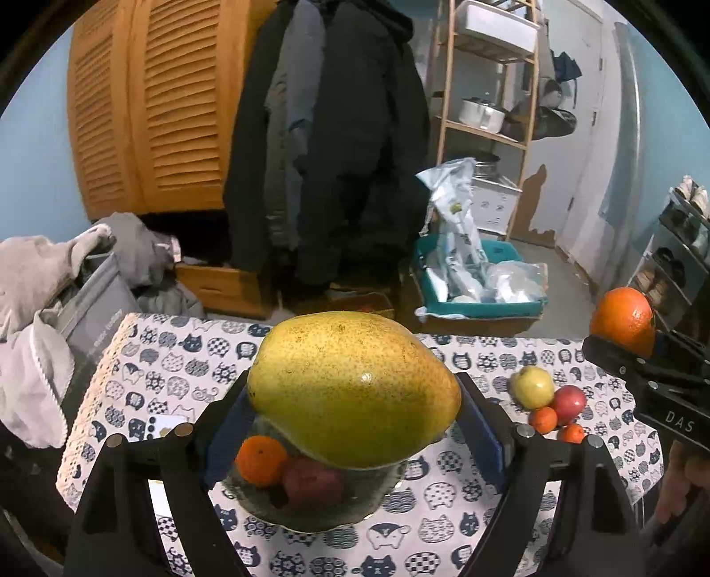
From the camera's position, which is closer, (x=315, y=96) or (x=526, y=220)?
(x=315, y=96)

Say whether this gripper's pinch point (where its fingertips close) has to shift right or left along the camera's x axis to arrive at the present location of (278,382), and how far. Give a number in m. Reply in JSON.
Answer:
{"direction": "left", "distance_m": 0.024}

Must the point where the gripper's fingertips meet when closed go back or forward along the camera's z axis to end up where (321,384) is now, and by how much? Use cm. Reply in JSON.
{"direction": "back", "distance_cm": 5.1}

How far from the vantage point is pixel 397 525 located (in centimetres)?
23.8

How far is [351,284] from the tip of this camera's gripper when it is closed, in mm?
816

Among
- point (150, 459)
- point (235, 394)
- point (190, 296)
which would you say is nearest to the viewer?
point (150, 459)

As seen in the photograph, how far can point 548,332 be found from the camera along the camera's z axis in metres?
1.02

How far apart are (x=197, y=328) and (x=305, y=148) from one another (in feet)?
1.30

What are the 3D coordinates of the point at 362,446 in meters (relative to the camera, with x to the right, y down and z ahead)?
(0.003, 0.046, 0.077)

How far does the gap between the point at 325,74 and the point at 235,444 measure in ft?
1.92

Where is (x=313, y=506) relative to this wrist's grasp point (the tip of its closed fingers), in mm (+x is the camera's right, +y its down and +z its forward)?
(-42, 186, 98)

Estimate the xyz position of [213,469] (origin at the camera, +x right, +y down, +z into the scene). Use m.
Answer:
(-0.043, 0.052, 0.063)

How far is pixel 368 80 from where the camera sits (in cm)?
41.8

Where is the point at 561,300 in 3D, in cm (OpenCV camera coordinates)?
(117.3, 0.3, 120.8)

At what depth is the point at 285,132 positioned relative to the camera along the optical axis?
1.495 feet

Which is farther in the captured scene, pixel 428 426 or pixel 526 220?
pixel 526 220

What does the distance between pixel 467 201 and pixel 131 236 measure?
0.93 meters

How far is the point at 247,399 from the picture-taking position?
94 mm

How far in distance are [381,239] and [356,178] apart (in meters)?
0.20

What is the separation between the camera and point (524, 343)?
1.462ft

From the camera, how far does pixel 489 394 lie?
38.3cm

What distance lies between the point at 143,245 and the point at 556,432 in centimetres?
104.3

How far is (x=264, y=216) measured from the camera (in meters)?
0.58

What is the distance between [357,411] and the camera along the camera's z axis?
0.253ft

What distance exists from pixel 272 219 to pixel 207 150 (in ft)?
0.90

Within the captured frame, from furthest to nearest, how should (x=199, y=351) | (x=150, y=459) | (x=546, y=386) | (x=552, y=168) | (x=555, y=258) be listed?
(x=555, y=258) > (x=552, y=168) > (x=199, y=351) > (x=546, y=386) > (x=150, y=459)

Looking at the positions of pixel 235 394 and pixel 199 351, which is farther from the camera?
pixel 199 351
